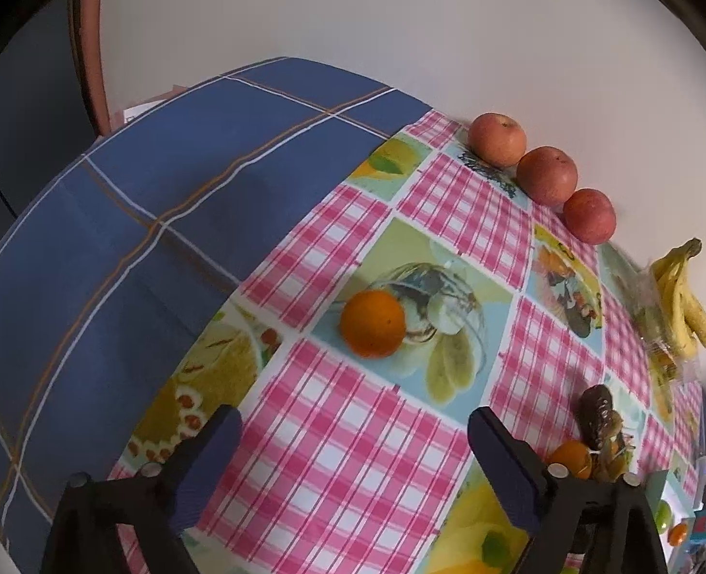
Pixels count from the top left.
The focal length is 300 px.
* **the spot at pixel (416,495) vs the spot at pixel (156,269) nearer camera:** spot at pixel (416,495)
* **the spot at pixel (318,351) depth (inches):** 6.3
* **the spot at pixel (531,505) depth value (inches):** 2.0
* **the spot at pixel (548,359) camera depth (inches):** 7.6
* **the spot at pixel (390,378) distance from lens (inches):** 6.4
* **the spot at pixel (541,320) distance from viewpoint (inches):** 8.3
